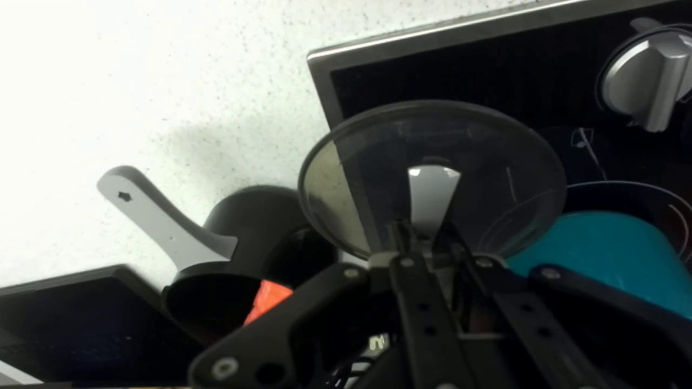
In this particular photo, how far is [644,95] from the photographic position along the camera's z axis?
0.611 feet

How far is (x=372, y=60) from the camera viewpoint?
206 mm

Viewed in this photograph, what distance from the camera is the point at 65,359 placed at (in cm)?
52.5

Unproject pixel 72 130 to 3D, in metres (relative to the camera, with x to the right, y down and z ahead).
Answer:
(-0.189, -0.045, 0.273)

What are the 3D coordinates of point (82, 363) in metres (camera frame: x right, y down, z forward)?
(-0.353, 0.224, 0.530)

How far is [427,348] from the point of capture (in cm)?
8.1

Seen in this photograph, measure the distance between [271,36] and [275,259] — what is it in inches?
5.01

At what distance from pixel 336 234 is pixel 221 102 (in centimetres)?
11.4

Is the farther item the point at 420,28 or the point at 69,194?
the point at 69,194

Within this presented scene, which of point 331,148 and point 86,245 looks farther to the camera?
point 86,245

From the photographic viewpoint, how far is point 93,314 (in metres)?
0.429

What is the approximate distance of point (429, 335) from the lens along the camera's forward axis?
8.6 centimetres

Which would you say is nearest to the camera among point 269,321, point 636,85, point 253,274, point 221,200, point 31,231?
point 269,321

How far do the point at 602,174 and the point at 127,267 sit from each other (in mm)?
402

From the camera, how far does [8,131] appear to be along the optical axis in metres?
0.281

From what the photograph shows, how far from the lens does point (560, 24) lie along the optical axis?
18.2cm

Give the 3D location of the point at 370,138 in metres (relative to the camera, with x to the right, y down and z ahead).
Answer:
(0.009, -0.022, 0.155)

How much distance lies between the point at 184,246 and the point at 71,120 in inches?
5.11

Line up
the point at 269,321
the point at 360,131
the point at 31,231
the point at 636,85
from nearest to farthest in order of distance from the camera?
the point at 269,321, the point at 360,131, the point at 636,85, the point at 31,231

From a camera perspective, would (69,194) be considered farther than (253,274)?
Yes

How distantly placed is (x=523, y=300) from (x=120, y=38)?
0.239m

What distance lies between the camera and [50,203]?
0.331m
